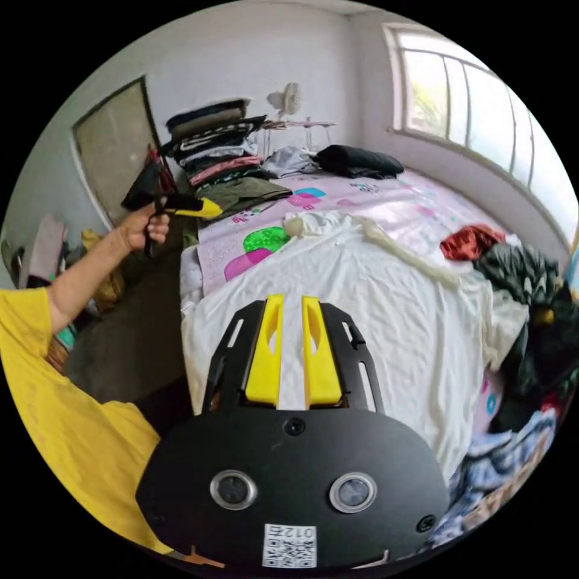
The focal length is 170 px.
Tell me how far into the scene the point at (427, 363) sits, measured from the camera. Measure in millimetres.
Around 223 millimetres

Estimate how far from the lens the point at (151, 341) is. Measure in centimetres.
Around 107.4 centimetres

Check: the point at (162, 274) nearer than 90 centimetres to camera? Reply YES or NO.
NO

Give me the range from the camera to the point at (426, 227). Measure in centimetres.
Around 50.2 centimetres

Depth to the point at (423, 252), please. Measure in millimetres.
Around 404 millimetres

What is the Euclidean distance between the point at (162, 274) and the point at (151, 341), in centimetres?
Around 82.7 centimetres

